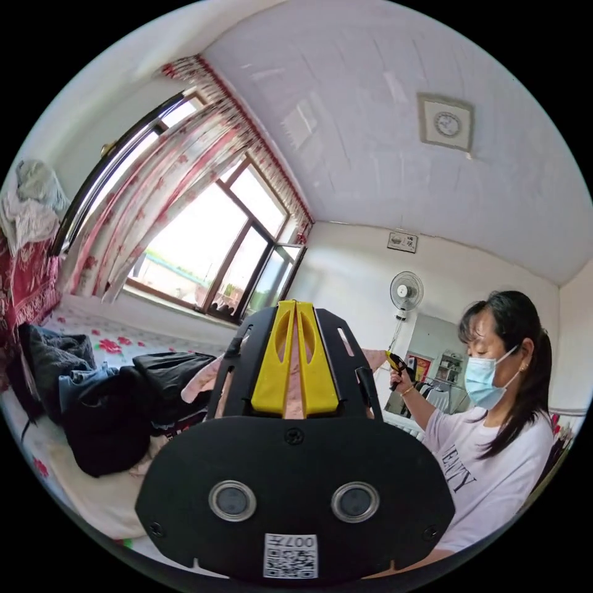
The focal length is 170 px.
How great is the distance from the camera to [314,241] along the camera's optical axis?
2685 mm

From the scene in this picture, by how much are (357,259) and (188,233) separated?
2170 millimetres

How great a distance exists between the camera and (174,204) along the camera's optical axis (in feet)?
3.717

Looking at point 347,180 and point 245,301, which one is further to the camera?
point 245,301

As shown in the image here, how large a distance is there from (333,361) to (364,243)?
104.76 inches

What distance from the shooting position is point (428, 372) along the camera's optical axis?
1.736 metres

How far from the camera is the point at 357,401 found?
0.062 metres

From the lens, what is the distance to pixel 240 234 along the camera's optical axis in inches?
81.23

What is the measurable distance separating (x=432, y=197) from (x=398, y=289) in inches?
48.30

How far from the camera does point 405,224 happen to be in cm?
208.5

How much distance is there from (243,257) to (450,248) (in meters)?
3.024

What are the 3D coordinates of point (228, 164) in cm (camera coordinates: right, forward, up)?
(-69.9, 133.2, 137.4)

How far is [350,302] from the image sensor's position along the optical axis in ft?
7.339

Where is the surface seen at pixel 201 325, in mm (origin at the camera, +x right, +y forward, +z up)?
(-1050, 1716, -256)

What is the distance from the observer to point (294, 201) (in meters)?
2.197

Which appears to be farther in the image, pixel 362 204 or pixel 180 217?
pixel 362 204

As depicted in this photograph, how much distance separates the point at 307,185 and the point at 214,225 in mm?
1352

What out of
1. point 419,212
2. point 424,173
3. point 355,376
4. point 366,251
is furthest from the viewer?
point 366,251

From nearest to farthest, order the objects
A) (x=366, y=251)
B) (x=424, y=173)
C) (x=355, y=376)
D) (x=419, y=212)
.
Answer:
(x=355, y=376) → (x=424, y=173) → (x=419, y=212) → (x=366, y=251)

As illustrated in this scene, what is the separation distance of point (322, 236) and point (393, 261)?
1.153 meters

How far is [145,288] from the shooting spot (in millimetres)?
1235

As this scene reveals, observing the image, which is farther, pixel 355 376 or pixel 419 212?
pixel 419 212

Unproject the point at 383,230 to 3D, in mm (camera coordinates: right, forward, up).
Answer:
(1298, 2339, 1099)
